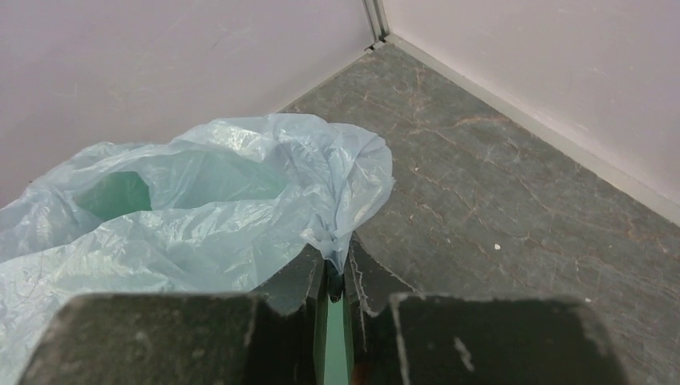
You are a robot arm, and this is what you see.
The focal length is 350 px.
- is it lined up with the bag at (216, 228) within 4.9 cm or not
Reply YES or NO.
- NO.
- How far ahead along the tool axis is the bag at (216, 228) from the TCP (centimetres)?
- 2.0 cm.
